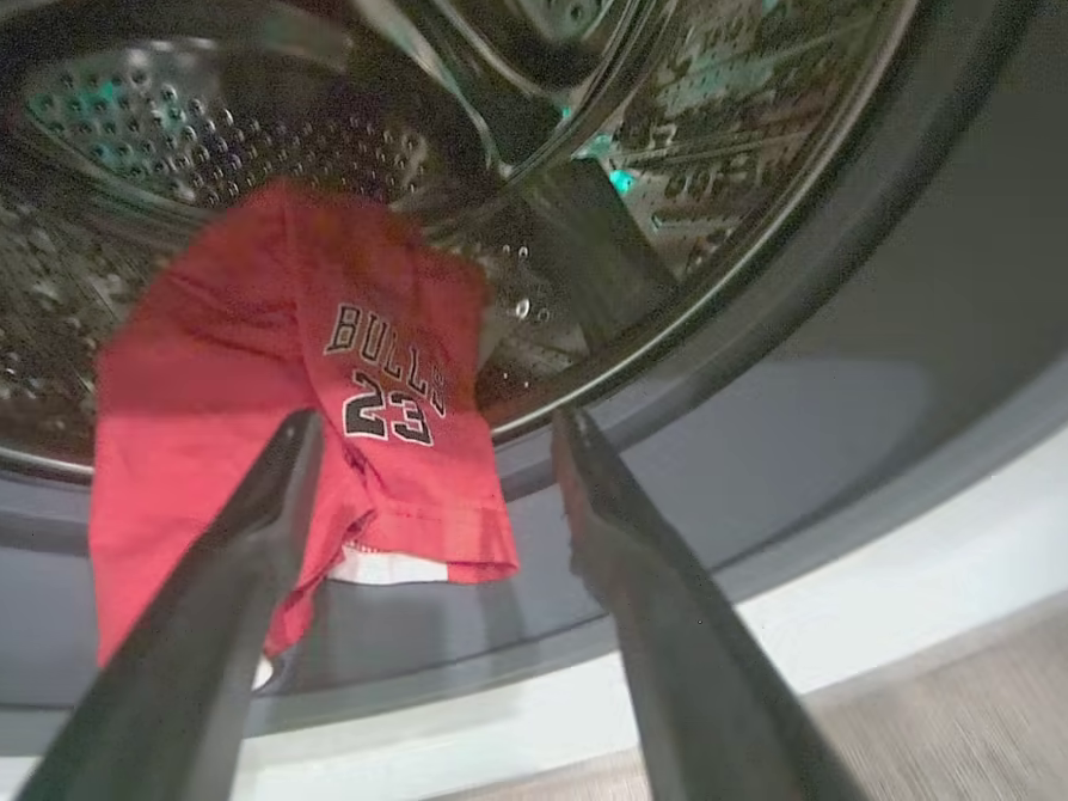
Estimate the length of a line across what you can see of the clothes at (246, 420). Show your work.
Real size: about 13.2 cm
Opposite edges: (96, 431), (477, 405)
Size in pixels = sqrt((477 - 96)^2 + (431 - 405)^2) = 382 px
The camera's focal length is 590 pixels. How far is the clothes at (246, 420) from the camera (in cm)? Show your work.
Depth = focal length * real size / size in pixels = 590 * 13.2 / 382 = 20.4 cm
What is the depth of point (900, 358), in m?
0.130
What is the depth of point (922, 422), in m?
0.124
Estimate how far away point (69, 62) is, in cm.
35.3
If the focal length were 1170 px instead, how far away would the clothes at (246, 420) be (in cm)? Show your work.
Depth = focal length * real size / size in pixels = 1170 * 13.2 / 382 = 40.4 cm
